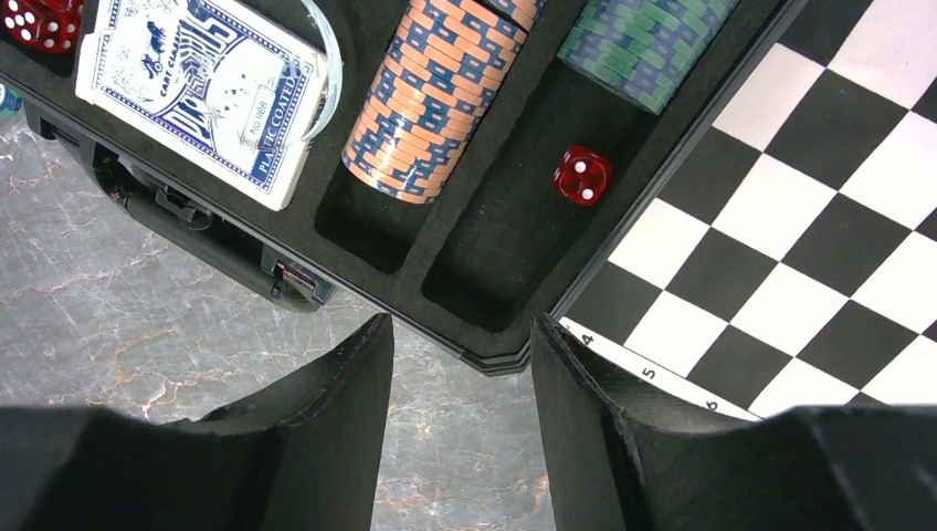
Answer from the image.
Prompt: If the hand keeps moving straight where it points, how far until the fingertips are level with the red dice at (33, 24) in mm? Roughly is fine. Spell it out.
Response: one hundred nineteen millimetres

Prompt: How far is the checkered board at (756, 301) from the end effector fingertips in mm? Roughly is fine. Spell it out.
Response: one hundred sixty-two millimetres

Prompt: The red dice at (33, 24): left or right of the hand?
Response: left

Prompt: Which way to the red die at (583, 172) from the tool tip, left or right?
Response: right

